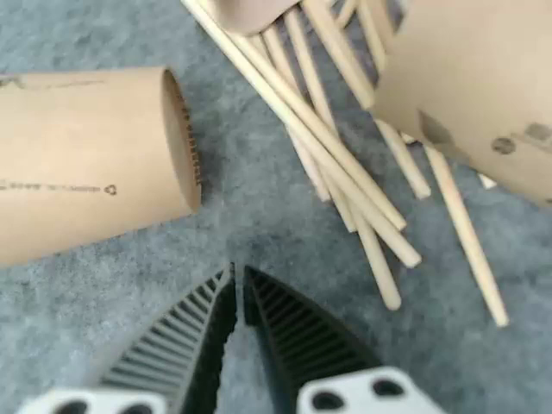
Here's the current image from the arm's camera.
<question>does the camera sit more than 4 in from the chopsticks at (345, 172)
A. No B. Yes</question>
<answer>B</answer>
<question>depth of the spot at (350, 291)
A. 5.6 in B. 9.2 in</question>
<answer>A</answer>
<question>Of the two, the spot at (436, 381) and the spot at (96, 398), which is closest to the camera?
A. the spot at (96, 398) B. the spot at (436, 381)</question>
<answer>A</answer>
